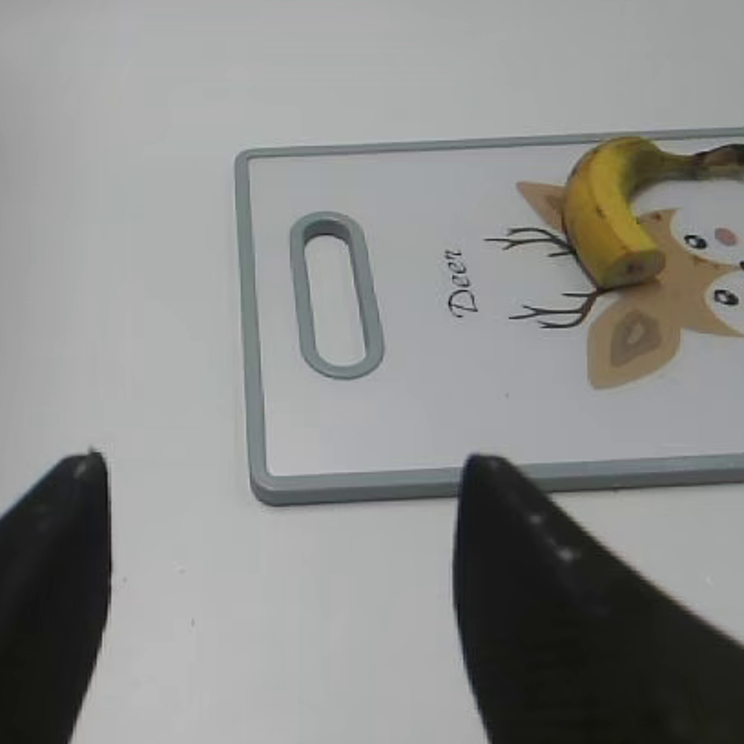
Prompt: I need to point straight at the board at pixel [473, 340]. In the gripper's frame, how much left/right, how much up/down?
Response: 9.8 cm right / 10.6 cm down

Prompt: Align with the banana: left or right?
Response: right

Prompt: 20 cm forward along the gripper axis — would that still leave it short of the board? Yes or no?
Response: yes

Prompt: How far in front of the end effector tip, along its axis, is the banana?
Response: 31.4 cm

